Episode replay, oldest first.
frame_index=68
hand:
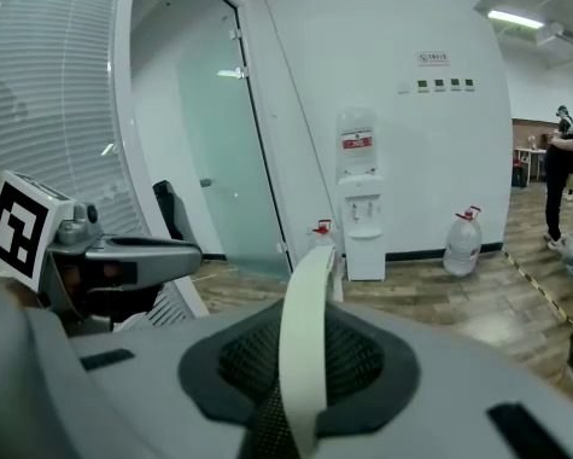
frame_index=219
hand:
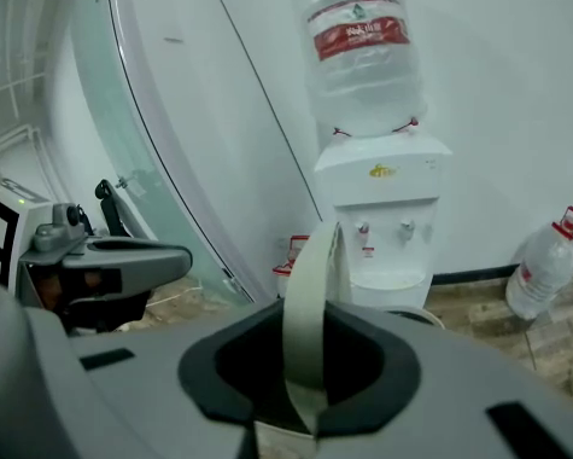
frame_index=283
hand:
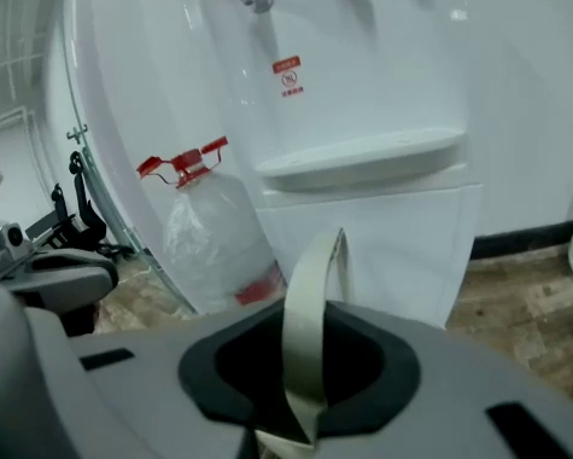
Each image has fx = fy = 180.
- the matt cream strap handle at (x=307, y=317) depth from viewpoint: 0.09 meters
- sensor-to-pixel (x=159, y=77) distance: 0.45 meters
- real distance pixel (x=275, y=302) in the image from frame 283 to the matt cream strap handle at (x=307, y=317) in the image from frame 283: 0.02 meters
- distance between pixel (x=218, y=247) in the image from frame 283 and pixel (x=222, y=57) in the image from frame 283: 0.26 meters
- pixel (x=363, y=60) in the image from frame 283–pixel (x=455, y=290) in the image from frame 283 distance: 0.33 meters
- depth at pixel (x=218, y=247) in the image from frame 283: 0.28 meters
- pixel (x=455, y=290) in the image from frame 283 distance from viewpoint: 0.20 meters
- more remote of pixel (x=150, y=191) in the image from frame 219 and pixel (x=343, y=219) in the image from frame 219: Pixel (x=150, y=191) in the image from frame 219
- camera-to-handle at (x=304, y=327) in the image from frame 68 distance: 0.09 meters
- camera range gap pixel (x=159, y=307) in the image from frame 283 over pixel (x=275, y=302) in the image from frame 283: 0.67 meters
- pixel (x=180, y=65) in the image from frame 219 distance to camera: 0.47 meters
